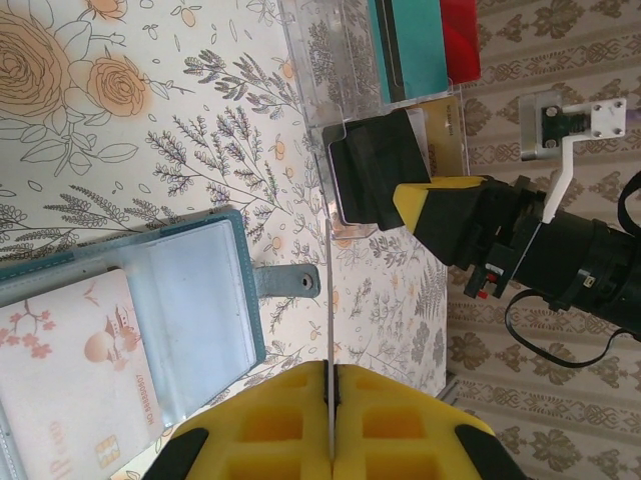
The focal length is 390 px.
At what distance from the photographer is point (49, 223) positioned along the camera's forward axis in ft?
0.522

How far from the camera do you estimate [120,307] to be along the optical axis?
0.171 metres

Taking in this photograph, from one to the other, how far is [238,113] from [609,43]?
635 mm

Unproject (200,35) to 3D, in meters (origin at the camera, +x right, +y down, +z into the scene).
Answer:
(-0.071, -0.118, 0.223)

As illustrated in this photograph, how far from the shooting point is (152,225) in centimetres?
19.9

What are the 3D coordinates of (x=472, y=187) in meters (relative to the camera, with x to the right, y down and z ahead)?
(0.098, -0.035, 0.257)

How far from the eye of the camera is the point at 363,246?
0.395 meters

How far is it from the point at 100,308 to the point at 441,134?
281 millimetres

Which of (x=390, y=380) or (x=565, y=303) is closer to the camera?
(x=390, y=380)

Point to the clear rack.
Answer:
[331,59]

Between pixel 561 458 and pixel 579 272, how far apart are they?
533 millimetres

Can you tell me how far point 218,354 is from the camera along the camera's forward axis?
223 mm

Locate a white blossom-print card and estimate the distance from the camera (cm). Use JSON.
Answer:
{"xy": [69, 369], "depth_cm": 15.3}

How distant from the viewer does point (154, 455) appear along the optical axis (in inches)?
2.18

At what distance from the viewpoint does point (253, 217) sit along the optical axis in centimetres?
26.2

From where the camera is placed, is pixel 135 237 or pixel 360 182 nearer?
pixel 135 237

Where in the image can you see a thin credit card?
[330,300]

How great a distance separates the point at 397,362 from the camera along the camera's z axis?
0.471m

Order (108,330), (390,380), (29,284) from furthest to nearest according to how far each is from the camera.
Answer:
(108,330) > (29,284) > (390,380)

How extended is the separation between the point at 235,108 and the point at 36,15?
0.359 ft
